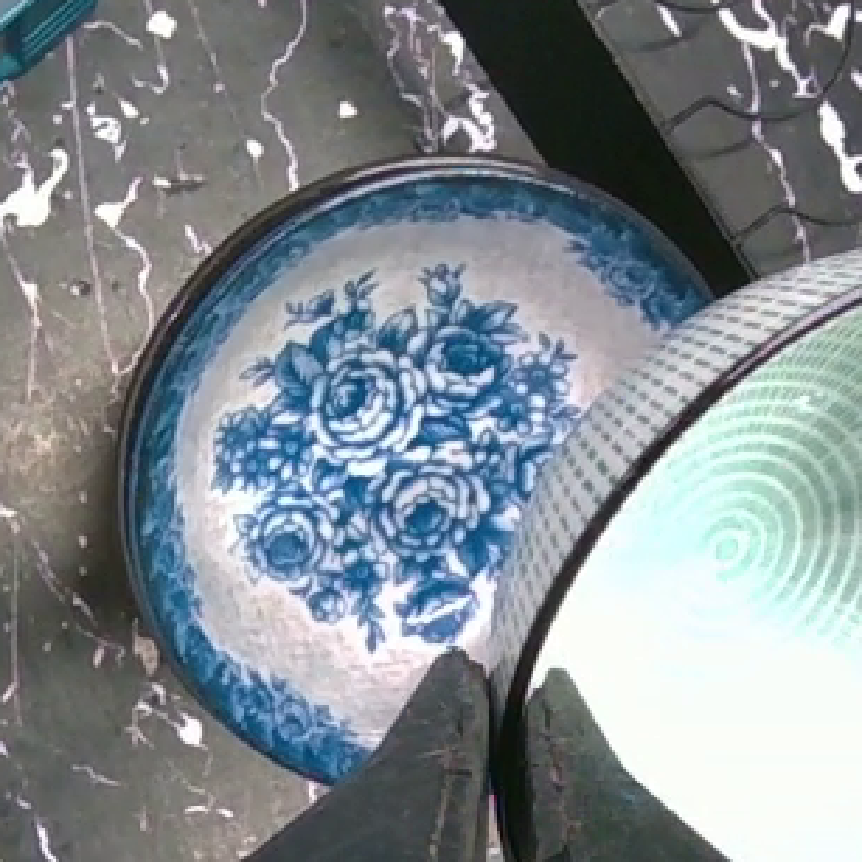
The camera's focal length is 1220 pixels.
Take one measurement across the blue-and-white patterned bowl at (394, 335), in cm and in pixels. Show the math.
Real size ≈ 10.9 cm
Opposite edges: (189, 680), (528, 167)
Size in the image = sqrt((528 - 189)^2 + (680 - 167)^2) = 615 px
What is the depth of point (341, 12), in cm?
31.3
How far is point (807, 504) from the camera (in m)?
0.175
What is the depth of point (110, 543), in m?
0.291
